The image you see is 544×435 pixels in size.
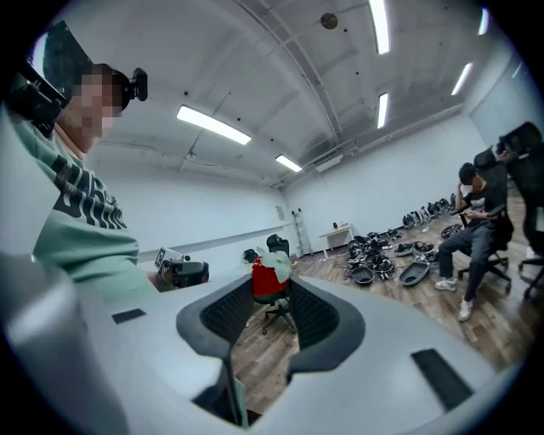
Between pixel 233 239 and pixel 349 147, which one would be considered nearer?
pixel 233 239

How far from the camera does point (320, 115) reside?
95.77 inches

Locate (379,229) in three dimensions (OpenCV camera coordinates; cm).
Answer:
(339.9, 50.6, 334.6)

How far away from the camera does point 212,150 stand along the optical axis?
247.8 centimetres

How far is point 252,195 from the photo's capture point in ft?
12.605

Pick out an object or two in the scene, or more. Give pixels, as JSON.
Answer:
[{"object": "strawberry", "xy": [268, 279]}]

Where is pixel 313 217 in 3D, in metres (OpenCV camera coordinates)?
(1.546, 0.152, 4.689)

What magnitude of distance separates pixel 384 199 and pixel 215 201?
483.8 cm

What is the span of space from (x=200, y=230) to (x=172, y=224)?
0.530 m

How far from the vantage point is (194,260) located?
81.80 inches

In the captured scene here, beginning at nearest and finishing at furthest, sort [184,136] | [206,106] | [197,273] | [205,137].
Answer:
[197,273], [206,106], [184,136], [205,137]

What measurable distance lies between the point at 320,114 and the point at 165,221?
3.890 m

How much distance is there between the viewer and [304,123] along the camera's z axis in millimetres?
2662

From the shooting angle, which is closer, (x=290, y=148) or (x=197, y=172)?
(x=197, y=172)

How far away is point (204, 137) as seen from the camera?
6.854ft

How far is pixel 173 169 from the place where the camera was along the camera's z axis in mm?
2206

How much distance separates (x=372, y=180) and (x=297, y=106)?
3195 mm

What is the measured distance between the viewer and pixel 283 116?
232.6 cm
